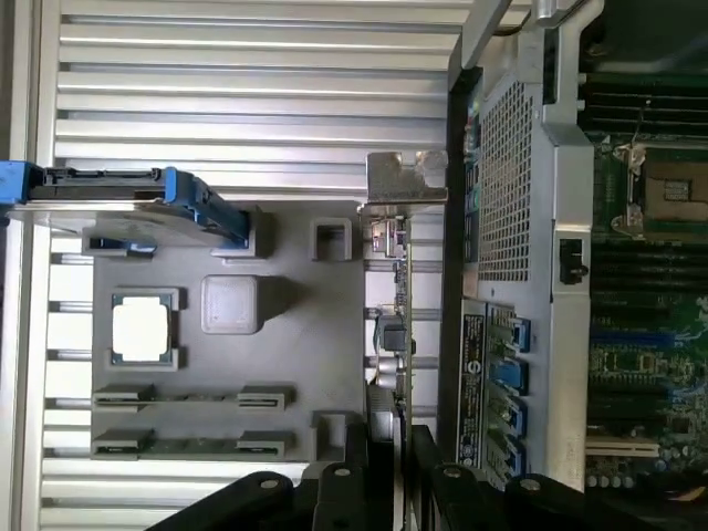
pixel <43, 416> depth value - 14.0 in
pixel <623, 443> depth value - 12.7 in
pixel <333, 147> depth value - 14.3 in
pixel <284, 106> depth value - 14.3 in
